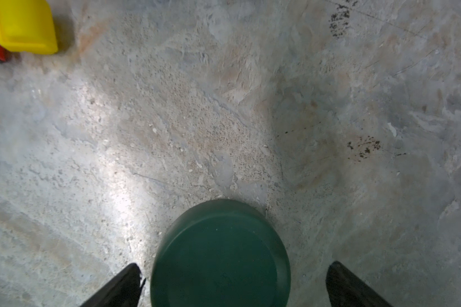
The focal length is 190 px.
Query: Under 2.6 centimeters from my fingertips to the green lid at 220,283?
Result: yes
